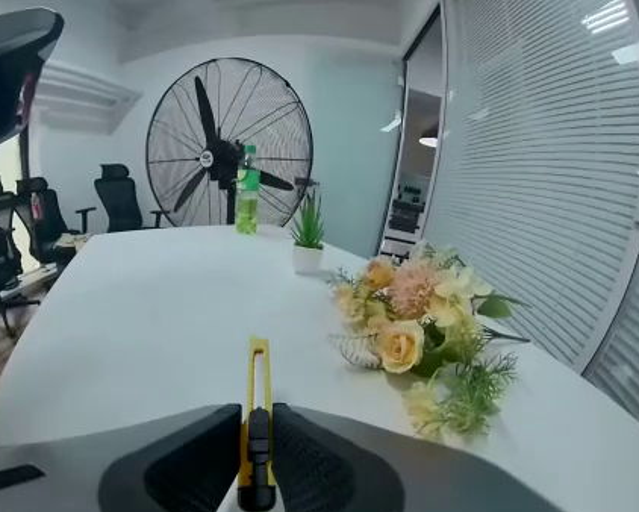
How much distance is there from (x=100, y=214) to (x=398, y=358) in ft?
10.195

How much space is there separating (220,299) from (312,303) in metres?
0.125

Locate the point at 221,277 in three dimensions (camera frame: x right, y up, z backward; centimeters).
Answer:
(-15.2, -3.2, -33.4)

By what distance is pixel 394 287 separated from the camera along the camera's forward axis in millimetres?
252

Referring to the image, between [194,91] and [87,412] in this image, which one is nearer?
[87,412]

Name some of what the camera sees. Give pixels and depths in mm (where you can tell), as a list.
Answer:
- floor fan [227,147]: 847 mm
- slim yellow utility knife [258,402]

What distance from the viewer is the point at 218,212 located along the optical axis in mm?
1006

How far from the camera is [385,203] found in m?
2.315

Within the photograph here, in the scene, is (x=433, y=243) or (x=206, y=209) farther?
(x=433, y=243)

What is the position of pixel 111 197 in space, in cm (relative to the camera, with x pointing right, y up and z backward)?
(-191.3, 64.7, -160.1)

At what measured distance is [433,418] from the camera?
0.451ft

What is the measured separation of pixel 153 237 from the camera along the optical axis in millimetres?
502

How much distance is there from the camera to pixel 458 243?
1.058 m

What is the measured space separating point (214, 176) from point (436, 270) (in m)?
0.928

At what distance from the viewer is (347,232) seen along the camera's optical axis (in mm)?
2383

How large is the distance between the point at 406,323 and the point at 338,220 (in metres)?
2.197

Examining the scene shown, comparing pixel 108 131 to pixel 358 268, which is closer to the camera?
pixel 358 268

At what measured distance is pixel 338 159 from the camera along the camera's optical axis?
2.177 m
